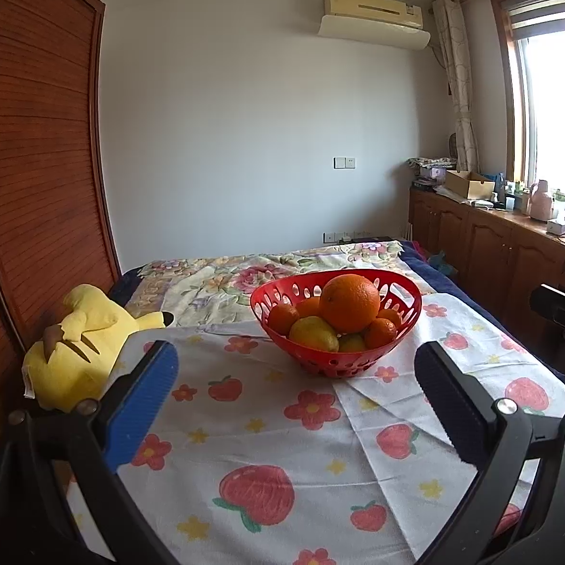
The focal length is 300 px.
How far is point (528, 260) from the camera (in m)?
1.154
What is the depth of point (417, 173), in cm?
219.8
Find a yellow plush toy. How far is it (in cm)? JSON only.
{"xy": [67, 367], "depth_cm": 43.4}
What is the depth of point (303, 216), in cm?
225.4
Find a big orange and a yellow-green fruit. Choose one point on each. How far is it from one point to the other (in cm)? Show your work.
Big orange: at (348, 306), depth ≈ 35.4 cm
Yellow-green fruit: at (312, 332), depth ≈ 35.2 cm
Gap in the image plane ≈ 5.5 cm
Depth gap = 35.4 - 35.2 = 0.2 cm
Distance = √(gap in the image plane² + depth gap²) = √(5.5² + 0.2²) = 5.5 cm
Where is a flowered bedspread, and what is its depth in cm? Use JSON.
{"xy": [261, 460], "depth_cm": 26.2}
